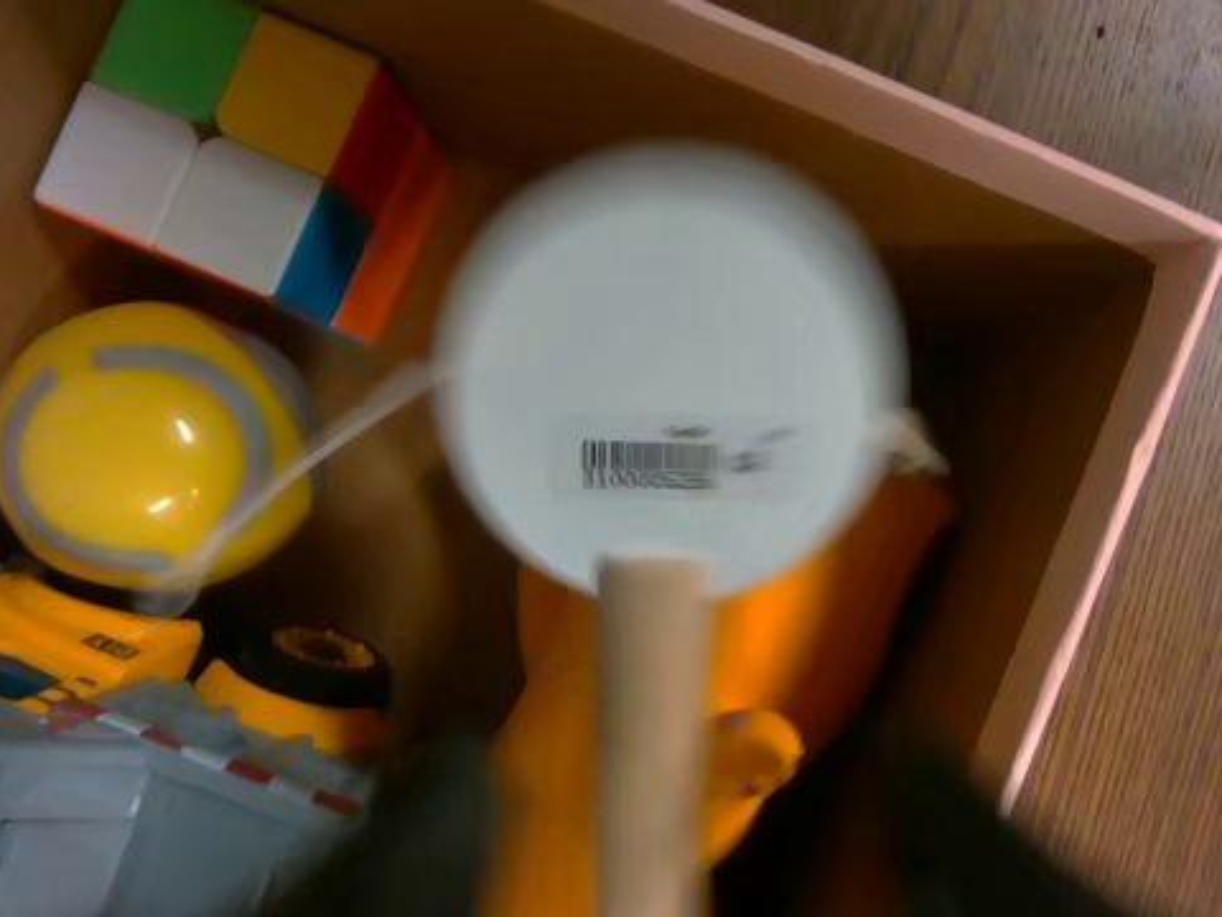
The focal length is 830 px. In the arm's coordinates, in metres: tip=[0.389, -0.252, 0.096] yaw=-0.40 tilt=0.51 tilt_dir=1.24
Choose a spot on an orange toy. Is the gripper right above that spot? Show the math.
Orange toy: at (805, 627)
Where the gripper would land: (695, 691)
Offset right in the picture ≈ 0.018 m
Offset up in the picture ≈ 0.010 m
Picture right, in the arm's axes = (cos(yaw), sin(yaw)) = (cos(-0.40), sin(-0.40)) = (0.921, -0.389)
Picture up, in the arm's axes = (-sin(yaw), cos(yaw)) = (0.389, 0.921)
Move = offset right · picture right + offset up · picture up = 0.018 · (0.921, -0.389) + 0.010 · (0.389, 0.921) = (0.020, 0.002) m
New position = tip + move = (0.389, -0.252) + (0.020, 0.002) = (0.409, -0.250) m
Length of the move = √(0.020² + 0.002²) = 0.02010 m
Lined up (within 0.02 m)? 0.02010 ≥ 0.02, so no
